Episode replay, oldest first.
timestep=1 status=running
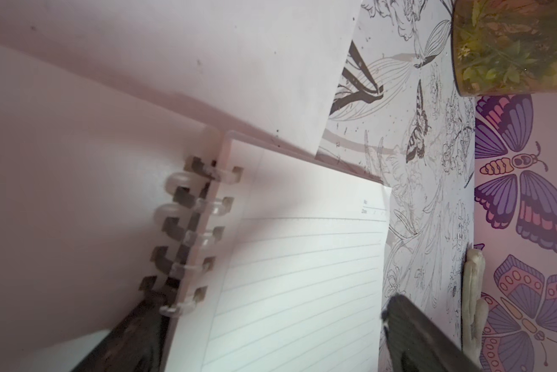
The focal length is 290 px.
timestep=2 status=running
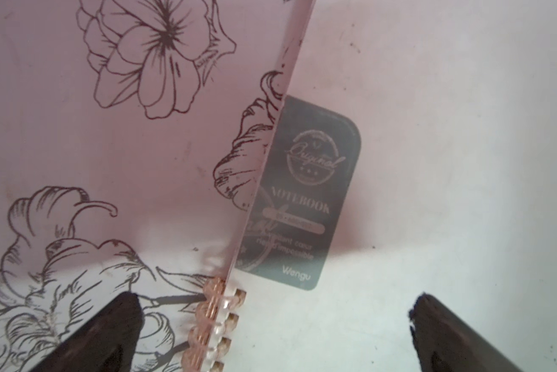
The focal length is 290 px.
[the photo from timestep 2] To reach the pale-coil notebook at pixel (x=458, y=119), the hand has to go right.
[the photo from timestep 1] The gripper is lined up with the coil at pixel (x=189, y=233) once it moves 1.2 in to the left and 0.9 in up.
